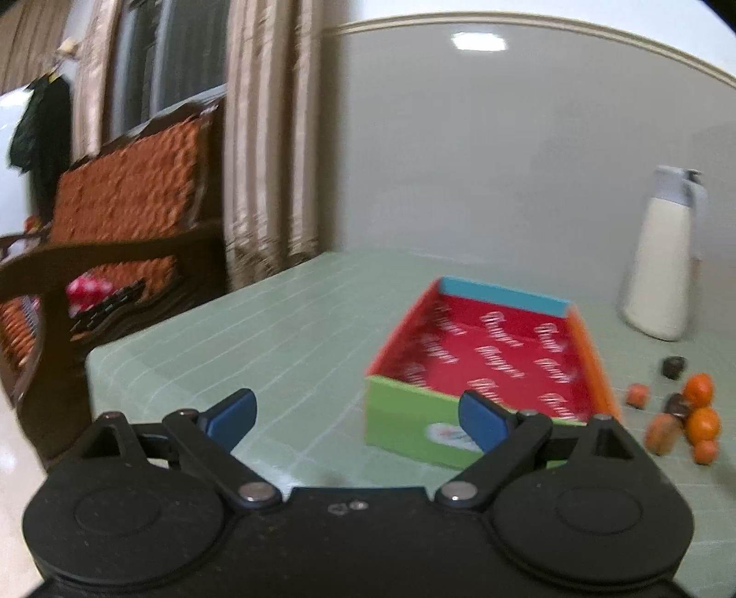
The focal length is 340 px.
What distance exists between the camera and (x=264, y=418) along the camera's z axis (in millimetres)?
238

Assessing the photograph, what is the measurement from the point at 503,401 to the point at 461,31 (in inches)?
26.22

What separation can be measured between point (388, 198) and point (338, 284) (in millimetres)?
253

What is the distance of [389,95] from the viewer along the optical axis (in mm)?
599

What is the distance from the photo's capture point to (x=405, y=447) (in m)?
0.21

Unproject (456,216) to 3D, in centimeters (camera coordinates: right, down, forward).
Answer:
(18.0, -18.0, 62.4)

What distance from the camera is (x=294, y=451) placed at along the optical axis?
0.21m

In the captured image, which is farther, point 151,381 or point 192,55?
point 192,55

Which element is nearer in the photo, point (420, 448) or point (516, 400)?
point (420, 448)

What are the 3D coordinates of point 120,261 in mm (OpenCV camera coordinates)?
(-444, -90, 514)

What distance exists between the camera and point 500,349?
0.35 meters

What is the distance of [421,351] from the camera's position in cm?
34.2

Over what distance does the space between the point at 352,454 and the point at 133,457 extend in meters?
0.17

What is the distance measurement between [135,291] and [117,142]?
0.77 meters

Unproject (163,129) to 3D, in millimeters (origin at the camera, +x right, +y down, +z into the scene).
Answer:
(-583, -531, 781)

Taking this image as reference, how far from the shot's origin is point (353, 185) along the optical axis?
0.70 m

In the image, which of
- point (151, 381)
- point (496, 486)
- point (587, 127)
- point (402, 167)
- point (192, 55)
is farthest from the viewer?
point (192, 55)

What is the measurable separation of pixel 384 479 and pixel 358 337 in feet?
0.63

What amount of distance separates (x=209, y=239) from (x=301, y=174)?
25.8 cm

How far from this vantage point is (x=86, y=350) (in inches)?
19.26

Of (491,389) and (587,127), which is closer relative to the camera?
(491,389)

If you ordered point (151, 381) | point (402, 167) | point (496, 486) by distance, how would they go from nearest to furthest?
point (496, 486), point (151, 381), point (402, 167)

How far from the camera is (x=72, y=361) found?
456mm
